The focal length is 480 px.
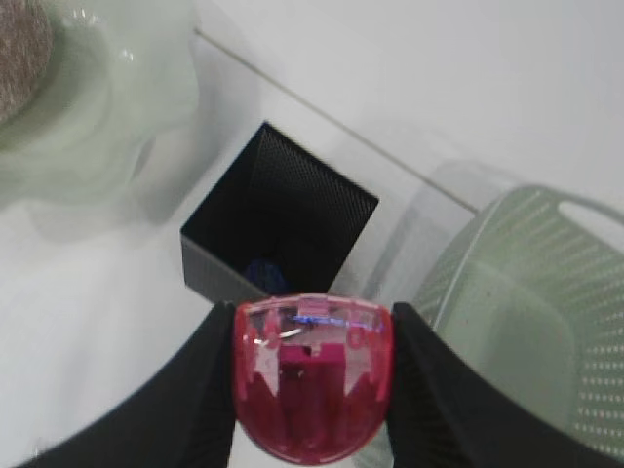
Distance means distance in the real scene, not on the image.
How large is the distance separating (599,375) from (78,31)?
443 mm

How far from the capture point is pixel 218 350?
0.300ft

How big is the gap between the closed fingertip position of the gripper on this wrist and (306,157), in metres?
0.135

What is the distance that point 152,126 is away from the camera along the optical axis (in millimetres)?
318

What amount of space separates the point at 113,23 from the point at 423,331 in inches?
13.68

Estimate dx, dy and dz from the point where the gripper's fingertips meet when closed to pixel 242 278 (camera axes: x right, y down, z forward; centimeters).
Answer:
(-3.1, 0.3, 9.3)

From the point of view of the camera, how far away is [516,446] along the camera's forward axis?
2.48 inches

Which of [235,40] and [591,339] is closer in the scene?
[591,339]

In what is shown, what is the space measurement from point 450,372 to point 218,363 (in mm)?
42

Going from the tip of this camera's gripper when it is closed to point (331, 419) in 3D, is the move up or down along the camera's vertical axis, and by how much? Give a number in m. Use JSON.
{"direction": "down", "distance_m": 0.021}

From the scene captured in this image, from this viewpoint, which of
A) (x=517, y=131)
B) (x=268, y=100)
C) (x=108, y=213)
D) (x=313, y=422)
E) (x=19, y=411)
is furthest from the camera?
(x=517, y=131)

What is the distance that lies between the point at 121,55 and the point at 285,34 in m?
0.129

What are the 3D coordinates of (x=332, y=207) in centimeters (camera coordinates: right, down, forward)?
(1.1, -0.5, 27.0)

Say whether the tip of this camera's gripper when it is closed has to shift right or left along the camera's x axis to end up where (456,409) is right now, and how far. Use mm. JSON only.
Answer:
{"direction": "right", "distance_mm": 23}

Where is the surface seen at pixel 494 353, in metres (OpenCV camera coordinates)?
(0.128, 0.098, 0.340)

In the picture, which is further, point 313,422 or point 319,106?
point 319,106

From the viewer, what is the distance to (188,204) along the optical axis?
1.094 ft

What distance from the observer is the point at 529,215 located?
31.0 centimetres

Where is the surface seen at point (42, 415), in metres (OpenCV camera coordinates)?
(-0.154, 0.114, 0.273)

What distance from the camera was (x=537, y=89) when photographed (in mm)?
432

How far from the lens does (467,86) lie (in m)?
0.418

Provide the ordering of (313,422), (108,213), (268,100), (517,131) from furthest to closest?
(517,131) > (268,100) > (108,213) > (313,422)

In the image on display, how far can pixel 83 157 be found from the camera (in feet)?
1.070

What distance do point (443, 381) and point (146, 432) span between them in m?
0.048

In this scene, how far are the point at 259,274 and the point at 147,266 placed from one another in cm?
7.3

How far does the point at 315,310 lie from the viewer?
4.20 inches

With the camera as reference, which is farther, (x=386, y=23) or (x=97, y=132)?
(x=386, y=23)
